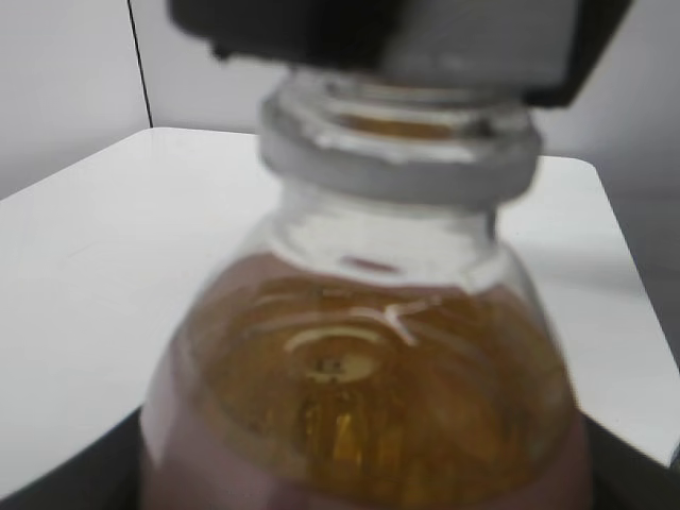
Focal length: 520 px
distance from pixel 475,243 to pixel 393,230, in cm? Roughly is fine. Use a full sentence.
The straight-line distance between pixel 475,243 and pixel 393,230 is 7cm.
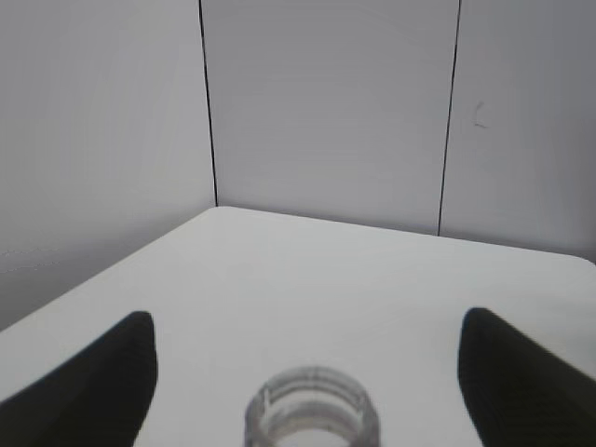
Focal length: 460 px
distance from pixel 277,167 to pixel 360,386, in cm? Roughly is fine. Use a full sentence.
The straight-line distance between pixel 277,167 and pixel 360,386 is 44cm.
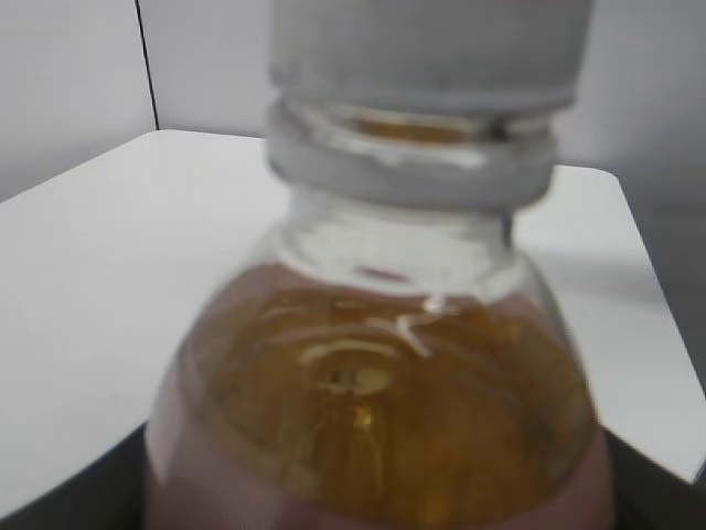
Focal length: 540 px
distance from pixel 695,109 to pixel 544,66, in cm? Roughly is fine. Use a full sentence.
The straight-line distance between pixel 695,109 and pixel 544,66 is 16cm.
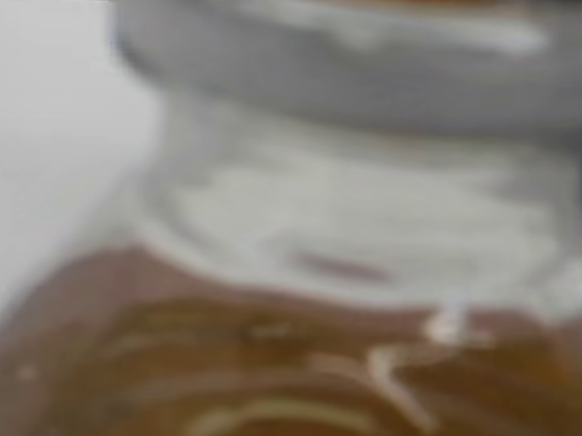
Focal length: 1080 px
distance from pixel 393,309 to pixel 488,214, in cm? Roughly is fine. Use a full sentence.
The straight-line distance between pixel 393,309 and pixel 488,214 is 8cm.
